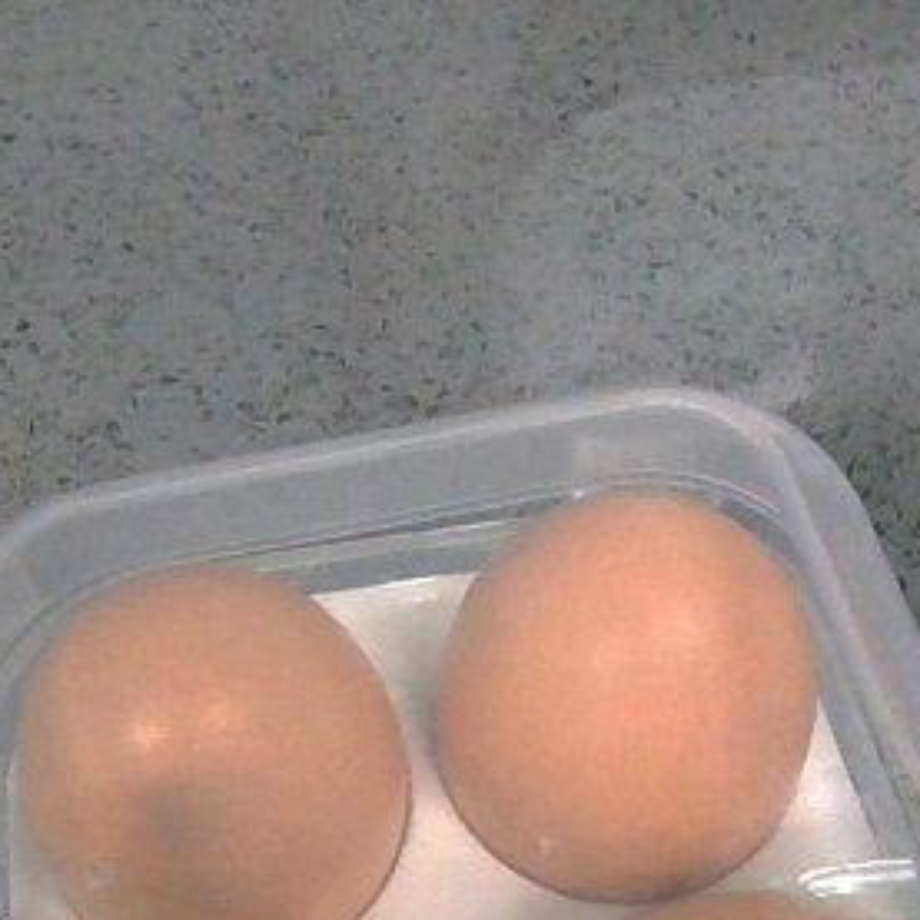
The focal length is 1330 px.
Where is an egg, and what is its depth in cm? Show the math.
Pixel: (629, 665)
Edges: (597, 900), (656, 492)
Size in pixels = √((656 - 597)² + (900 - 492)²) = 412 px
True size ≈ 4.2 cm
Depth = focal length × true size / size in pixels = 1330 × 4.2 / 412 = 13.6 cm
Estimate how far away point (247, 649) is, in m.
0.12
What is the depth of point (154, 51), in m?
0.29
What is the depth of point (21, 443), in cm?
22.3
